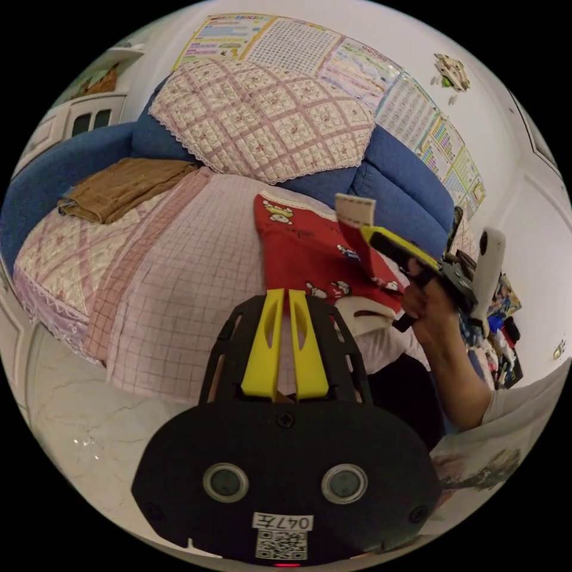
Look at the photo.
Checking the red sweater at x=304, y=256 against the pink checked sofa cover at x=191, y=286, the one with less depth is the pink checked sofa cover.
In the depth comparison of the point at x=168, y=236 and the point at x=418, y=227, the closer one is the point at x=168, y=236.
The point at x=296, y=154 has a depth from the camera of 0.641 meters.
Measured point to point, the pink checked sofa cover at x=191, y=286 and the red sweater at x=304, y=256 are 0.284 meters apart.
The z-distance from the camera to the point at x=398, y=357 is 0.399 meters.
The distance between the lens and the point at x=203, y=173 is 0.552 meters.
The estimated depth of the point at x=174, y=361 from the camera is 0.203 meters.
